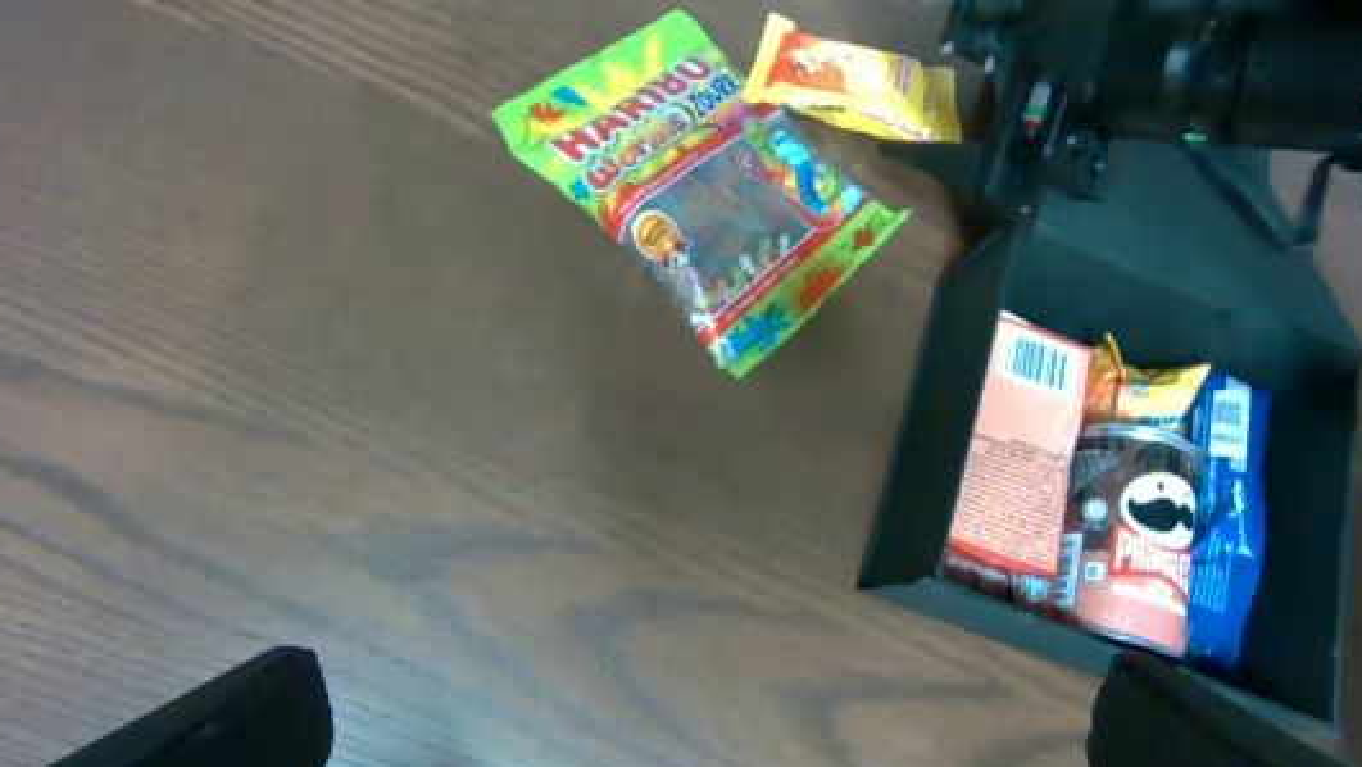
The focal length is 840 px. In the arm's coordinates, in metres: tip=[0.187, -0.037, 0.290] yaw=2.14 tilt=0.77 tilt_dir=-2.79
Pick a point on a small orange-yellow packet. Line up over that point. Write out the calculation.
Small orange-yellow packet: pixel (860, 88)
Going straight down, the gripper lands at: (563, 661)
Offset right in the picture ≈ 0.141 m
Offset up in the picture ≈ 0.303 m
Picture right, in the arm's axes = (cos(yaw), sin(yaw)) = (cos(2.14), sin(2.14)) = (-0.539, 0.842)
Picture up, in the arm's axes = (-sin(yaw), cos(yaw)) = (-0.842, -0.539)
Move = offset right · picture right + offset up · picture up = 0.141 · (-0.539, 0.842) + 0.303 · (-0.842, -0.539) = (-0.331, -0.045) m
New position = tip + move = (0.187, -0.037) + (-0.331, -0.045) = (-0.144, -0.082) m
Length of the move = √((-0.331)² + (-0.045)²) = 0.334 m
Lined up already (within 0.02 m)? 0.334 ≥ 0.02, so no
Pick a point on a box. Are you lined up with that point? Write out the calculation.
Box: pixel (1145, 268)
Going straight down, the gripper lands at: (563, 661)
Offset right in the picture ≈ 0.272 m
Offset up in the picture ≈ 0.190 m
Picture right, in the arm's axes = (cos(yaw), sin(yaw)) = (cos(2.14), sin(2.14)) = (-0.539, 0.842)
Picture up, in the arm's axes = (-sin(yaw), cos(yaw)) = (-0.842, -0.539)
Move = offset right · picture right + offset up · picture up = 0.272 · (-0.539, 0.842) + 0.190 · (-0.842, -0.539) = (-0.307, 0.127) m
New position = tip + move = (0.187, -0.037) + (-0.307, 0.127) = (-0.120, 0.090) m
Length of the move = √((-0.307)² + 0.127²) = 0.332 m
Lined up (within 0.02 m)? 0.332 ≥ 0.02, so no
